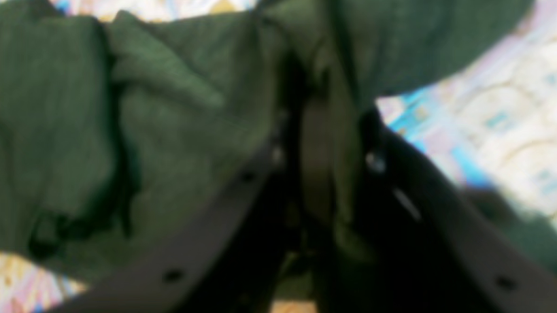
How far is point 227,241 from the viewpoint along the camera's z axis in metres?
0.07

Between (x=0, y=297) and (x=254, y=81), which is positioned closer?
(x=254, y=81)

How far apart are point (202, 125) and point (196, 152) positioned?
14 millimetres

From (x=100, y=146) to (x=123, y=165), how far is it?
1.5 centimetres

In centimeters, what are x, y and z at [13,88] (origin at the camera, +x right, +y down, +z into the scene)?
(-14.9, -4.0, 23.7)

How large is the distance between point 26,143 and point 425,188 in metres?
0.23

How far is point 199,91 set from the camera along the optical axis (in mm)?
184

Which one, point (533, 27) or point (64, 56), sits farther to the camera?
point (64, 56)

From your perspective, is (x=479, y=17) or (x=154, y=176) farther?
(x=154, y=176)

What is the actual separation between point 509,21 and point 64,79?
221mm

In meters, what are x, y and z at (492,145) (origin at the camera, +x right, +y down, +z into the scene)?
(0.090, -0.005, 0.145)

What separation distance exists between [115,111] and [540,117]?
204 mm

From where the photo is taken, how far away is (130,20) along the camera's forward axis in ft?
0.71

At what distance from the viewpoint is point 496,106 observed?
0.469ft

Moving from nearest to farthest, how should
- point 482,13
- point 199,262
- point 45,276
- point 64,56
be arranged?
point 199,262 < point 482,13 < point 64,56 < point 45,276

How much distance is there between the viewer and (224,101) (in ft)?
0.59

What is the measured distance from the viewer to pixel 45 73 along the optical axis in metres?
0.23

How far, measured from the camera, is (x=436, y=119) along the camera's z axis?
155mm

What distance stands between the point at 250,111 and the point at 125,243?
10.5cm

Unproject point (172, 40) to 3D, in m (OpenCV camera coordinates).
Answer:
(-0.052, -0.059, 0.196)

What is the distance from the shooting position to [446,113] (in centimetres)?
15.3

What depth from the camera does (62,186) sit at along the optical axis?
0.22m

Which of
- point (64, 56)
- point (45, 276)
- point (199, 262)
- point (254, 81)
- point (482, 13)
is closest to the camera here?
point (199, 262)
